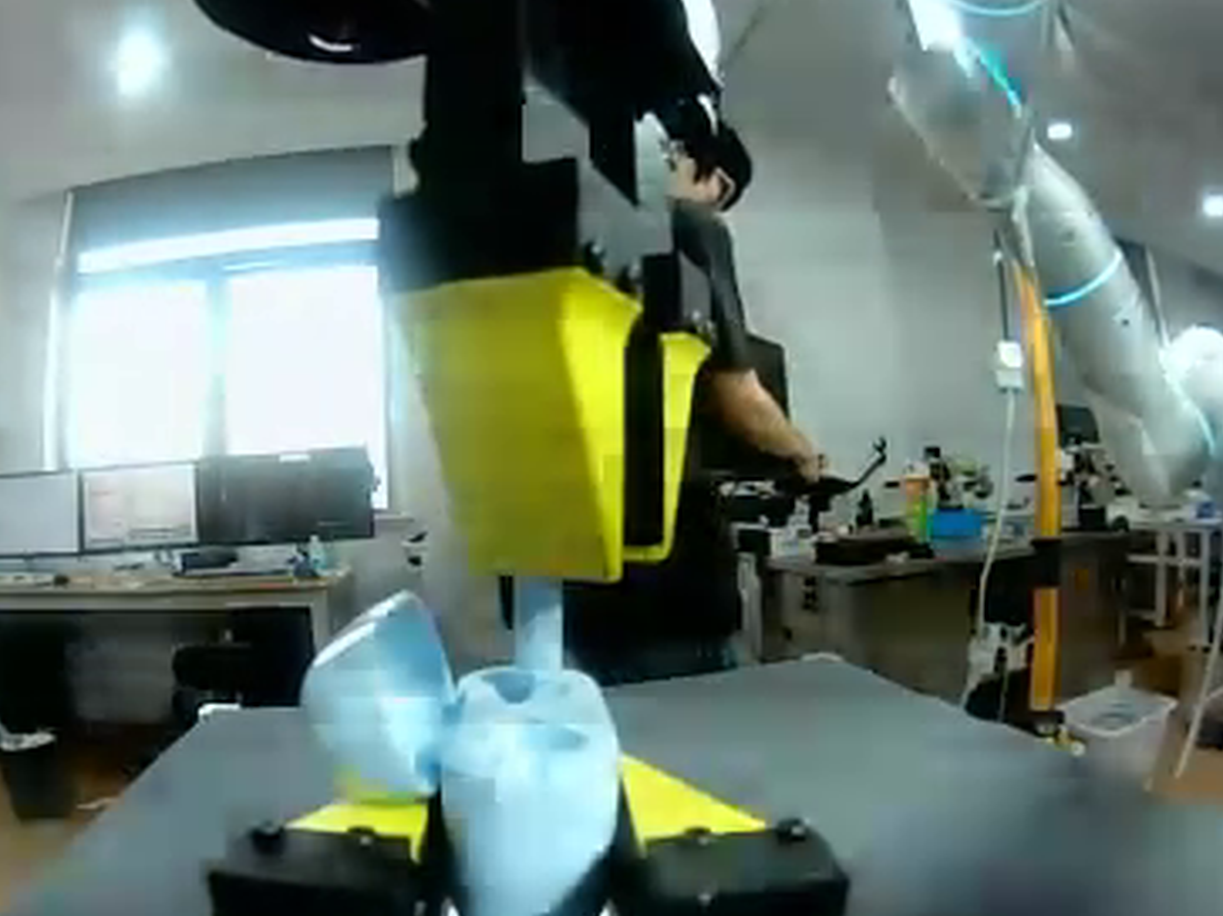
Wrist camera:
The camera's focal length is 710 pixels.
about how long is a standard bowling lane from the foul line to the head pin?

about 60 feet (18 meters)

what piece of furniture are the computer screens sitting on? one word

desk

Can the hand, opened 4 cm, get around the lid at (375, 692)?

yes

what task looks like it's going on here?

a robot is putting an earbud into its case or taking it out.

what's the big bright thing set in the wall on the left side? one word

window

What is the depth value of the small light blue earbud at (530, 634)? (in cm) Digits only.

10.2

